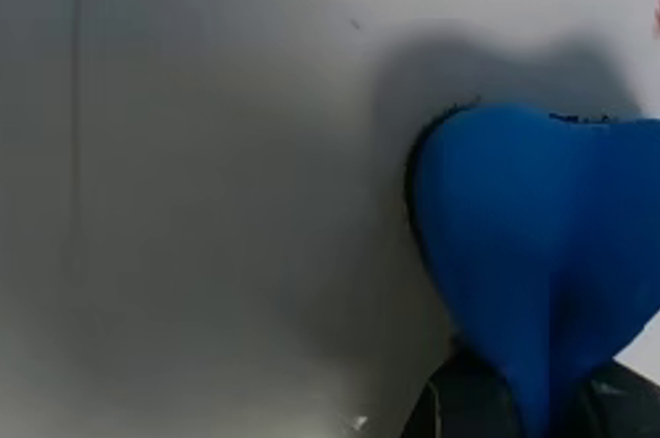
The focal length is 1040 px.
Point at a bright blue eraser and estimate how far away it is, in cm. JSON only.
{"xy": [561, 241], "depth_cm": 11.8}
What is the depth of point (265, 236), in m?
0.123
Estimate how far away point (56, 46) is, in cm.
10.8
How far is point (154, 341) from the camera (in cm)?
12.3
